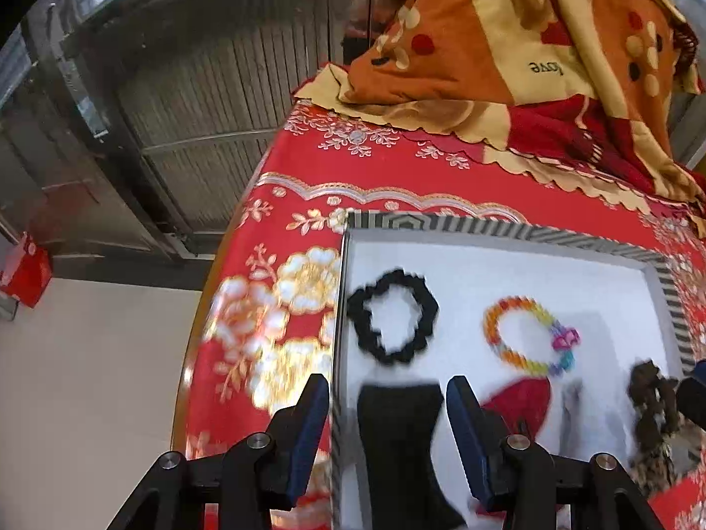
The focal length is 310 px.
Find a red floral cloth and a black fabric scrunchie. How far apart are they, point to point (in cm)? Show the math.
Red floral cloth: pixel (269, 332), depth ≈ 20.9 cm
Black fabric scrunchie: pixel (369, 341), depth ≈ 20.3 cm
Difference in the image plane ≈ 7.2 cm
Depth difference = 20.9 - 20.3 = 0.6 cm
Straight-line distance = √(difference in the image plane² + depth difference²) = √(7.2² + 0.6²) = 7.2 cm
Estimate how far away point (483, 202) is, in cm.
27.4
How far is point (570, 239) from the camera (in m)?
0.228
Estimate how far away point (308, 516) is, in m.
0.164
